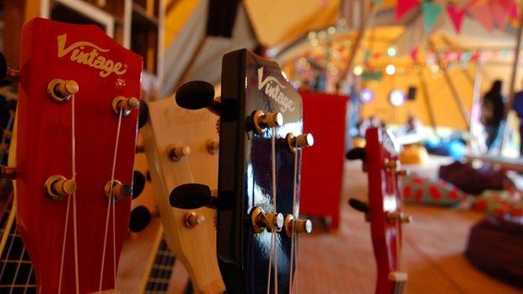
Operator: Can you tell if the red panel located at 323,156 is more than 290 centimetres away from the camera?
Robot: yes
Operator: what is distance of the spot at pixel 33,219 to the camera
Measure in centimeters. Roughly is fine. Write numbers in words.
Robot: one hundred seventy-two centimetres
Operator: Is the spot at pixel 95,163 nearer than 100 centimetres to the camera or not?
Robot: no
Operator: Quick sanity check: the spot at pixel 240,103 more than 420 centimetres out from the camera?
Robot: no
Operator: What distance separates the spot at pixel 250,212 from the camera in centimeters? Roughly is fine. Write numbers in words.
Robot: one hundred sixty-nine centimetres
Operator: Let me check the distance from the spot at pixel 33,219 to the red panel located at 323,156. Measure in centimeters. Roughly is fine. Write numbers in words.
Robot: two hundred seventy-one centimetres
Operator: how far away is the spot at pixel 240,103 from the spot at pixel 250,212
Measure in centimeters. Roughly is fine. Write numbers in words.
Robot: thirty-one centimetres
